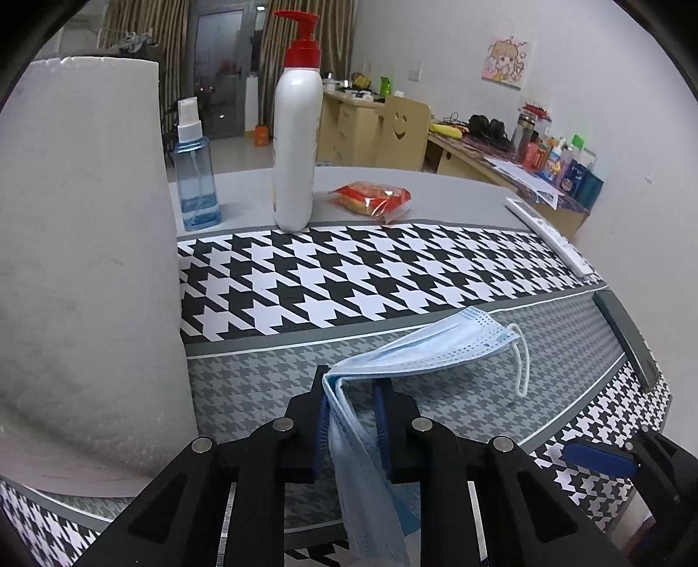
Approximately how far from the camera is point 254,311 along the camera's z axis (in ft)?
0.570

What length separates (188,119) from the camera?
155mm

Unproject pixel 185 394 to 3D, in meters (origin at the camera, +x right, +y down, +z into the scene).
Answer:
(-0.085, 0.046, 0.112)

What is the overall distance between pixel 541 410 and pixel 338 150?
2.023 m

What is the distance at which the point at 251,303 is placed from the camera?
0.178 metres

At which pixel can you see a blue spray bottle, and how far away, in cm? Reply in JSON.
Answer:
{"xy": [195, 175], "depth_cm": 19.2}

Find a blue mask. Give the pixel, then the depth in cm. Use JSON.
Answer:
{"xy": [419, 349], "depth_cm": 12.1}

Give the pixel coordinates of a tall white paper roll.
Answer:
(87, 244)

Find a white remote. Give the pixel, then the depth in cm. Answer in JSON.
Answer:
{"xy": [550, 236], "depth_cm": 31.4}

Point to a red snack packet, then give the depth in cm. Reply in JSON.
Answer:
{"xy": [373, 197], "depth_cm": 26.2}

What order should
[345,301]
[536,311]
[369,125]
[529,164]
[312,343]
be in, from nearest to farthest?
[312,343] < [345,301] < [536,311] < [529,164] < [369,125]

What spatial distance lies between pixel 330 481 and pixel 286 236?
7.82 inches

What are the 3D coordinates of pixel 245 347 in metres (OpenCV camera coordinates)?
(-0.065, 0.027, 0.154)

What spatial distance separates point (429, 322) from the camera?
0.189m

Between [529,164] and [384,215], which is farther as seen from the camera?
[529,164]

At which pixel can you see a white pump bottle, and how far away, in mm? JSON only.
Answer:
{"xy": [297, 148], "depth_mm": 180}

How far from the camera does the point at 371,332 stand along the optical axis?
0.176 m

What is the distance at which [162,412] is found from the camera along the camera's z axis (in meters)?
0.077

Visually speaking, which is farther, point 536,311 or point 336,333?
point 536,311

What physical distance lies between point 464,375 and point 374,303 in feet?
0.267

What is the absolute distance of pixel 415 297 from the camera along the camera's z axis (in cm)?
20.5

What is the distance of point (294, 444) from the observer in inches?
2.84
